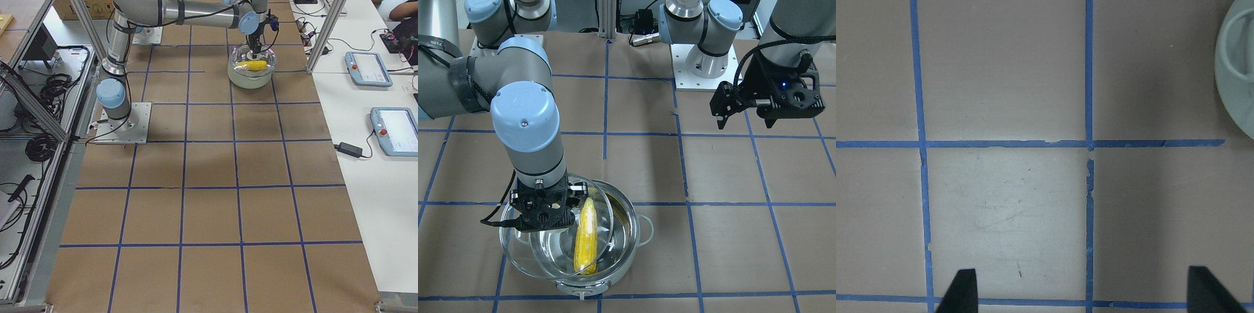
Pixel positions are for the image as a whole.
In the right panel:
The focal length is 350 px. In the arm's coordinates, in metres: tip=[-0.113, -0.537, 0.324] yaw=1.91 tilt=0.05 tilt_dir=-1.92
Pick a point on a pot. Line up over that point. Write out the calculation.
Pot: pixel (1251, 67)
Spot straight below the gripper: (1073, 173)
Error right in the image ≈ 0.179 m
Error up in the image ≈ 0.121 m
Image right, in the arm's axes = (cos(yaw), sin(yaw)) = (cos(1.91), sin(1.91)) = (-0.333, 0.943)
Image up, in the arm's axes = (-sin(yaw), cos(yaw)) = (-0.943, -0.333)
Move = error right × image right + error up × image up = 0.179 × (-0.333, 0.943) + 0.121 × (-0.943, -0.333) = (-0.174, 0.129) m
Goal = tip + move = (-0.113, -0.537) + (-0.174, 0.129) = (-0.287, -0.408) m
Length of the move = √((-0.174)² + 0.129²) = 0.217 m
Lined up already (within 0.02 m)? 0.217 ≥ 0.02, so no
